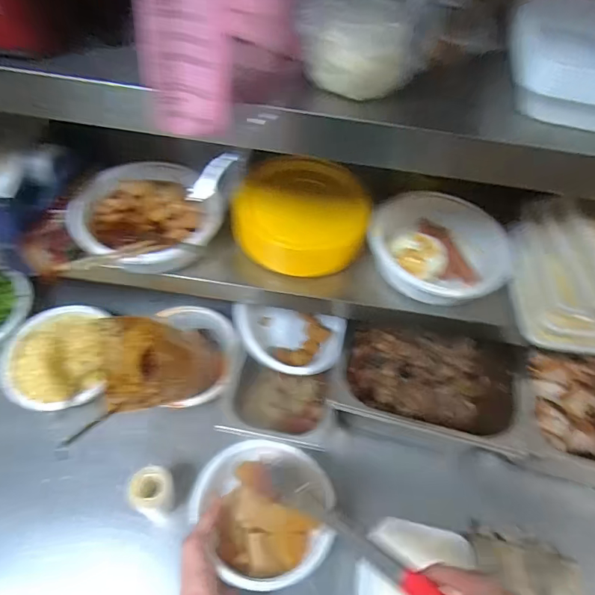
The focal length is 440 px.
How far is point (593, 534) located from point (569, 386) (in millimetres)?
221

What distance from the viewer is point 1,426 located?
0.70 meters

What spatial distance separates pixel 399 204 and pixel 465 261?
126mm

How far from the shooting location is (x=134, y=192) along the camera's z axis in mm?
582

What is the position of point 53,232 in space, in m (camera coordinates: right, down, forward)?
(-0.287, -0.076, 0.514)

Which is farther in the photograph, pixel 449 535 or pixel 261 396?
pixel 261 396

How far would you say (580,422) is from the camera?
67.0cm

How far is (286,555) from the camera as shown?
53.3 cm

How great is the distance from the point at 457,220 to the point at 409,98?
0.20 m

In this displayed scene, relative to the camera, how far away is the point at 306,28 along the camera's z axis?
1.060 ft

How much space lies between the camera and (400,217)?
0.65 m

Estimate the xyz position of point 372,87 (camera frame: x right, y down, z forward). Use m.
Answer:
(0.059, -0.165, 0.342)

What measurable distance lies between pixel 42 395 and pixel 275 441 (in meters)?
0.34

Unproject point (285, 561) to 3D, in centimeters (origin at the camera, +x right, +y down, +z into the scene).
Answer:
(-1.5, 32.0, 52.9)

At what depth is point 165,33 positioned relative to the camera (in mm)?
285

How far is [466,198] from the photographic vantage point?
578 millimetres

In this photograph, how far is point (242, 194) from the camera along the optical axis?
55.5 centimetres

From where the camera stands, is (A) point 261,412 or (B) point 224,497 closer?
(B) point 224,497

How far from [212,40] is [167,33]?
29 millimetres

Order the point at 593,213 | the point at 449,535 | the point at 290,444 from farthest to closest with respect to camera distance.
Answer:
the point at 290,444, the point at 449,535, the point at 593,213

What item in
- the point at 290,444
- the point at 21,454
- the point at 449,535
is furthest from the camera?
the point at 21,454

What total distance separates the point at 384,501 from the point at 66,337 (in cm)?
55.6

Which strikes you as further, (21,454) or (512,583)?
(21,454)
